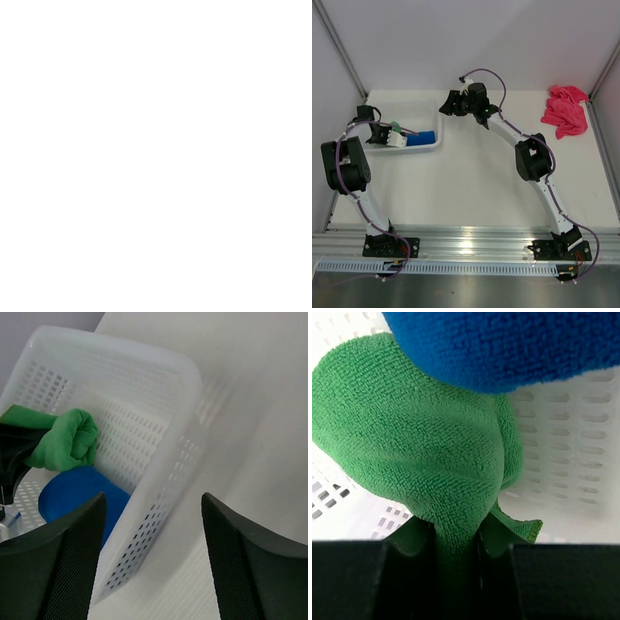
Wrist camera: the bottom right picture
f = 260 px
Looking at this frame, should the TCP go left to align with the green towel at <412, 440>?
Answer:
Yes
